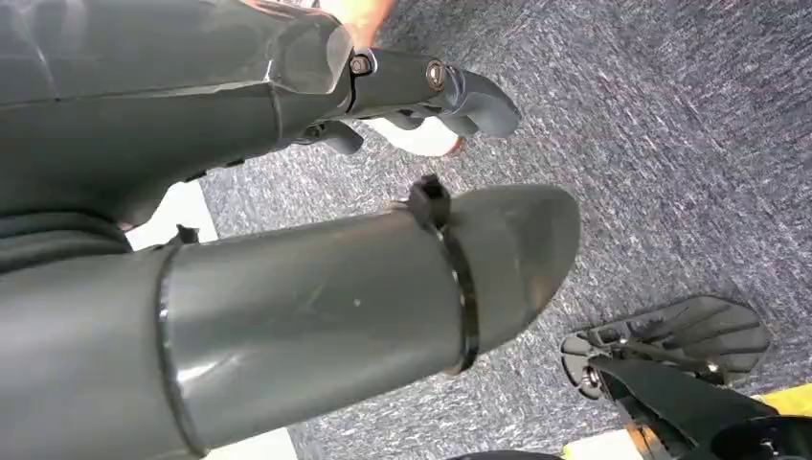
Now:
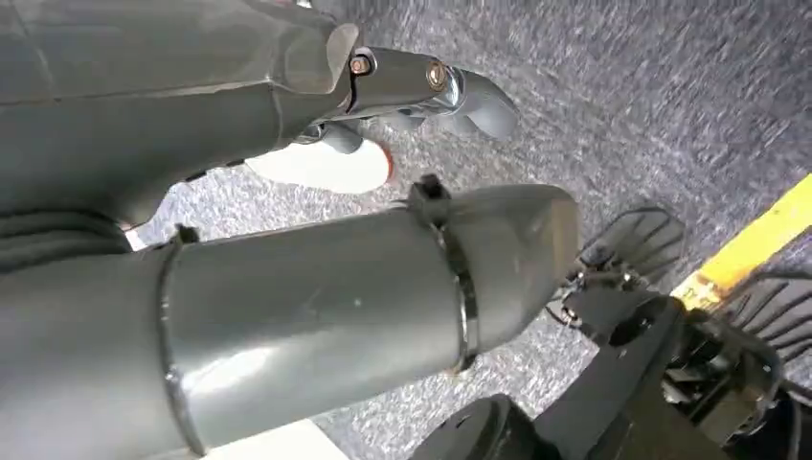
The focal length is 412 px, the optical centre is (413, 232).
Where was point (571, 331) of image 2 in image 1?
[577, 395]
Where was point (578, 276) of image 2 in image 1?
[618, 341]
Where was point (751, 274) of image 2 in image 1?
out of view
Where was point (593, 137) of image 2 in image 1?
[706, 196]
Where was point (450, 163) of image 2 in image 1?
[526, 162]
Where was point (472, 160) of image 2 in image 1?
[552, 168]
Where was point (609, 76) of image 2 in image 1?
[761, 133]
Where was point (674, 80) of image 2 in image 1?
out of view
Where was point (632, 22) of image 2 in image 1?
out of view
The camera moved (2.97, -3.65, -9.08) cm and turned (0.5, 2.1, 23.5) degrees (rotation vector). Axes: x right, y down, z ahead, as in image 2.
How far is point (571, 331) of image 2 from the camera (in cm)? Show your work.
Match in image 1: (577, 395)
Lens distortion: small
With the camera's turn undone = (577, 395) rotated by (-0.5, -2.1, -23.5) degrees = (612, 321)
Parallax in x = 612 - 571 = 41 px
Pixels from centre = 612 - 413 = 199 px
Depth = (focal length * move right - pixels from centre * move ahead) / parallax = (412 * 2.97 - 199 * (-9.08)) / 41 = (1223.64 - (-1806.92)) / 41 = 3030.56 / 41 = 73.9 cm
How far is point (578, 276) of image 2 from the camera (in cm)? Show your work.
Match in image 1: (618, 341)
Lens distortion: small
With the camera's turn undone = (618, 341) rotated by (-0.5, -2.1, -23.5) degrees = (627, 256)
Parallax in x = 627 - 578 = 49 px
Pixels from centre = 627 - 413 = 214 px
Depth = (focal length * move right - pixels from centre * move ahead) / parallax = (412 * 2.97 - 214 * (-9.08)) / 49 = (1223.64 - (-1943.12)) / 49 = 3166.76 / 49 = 64.6 cm
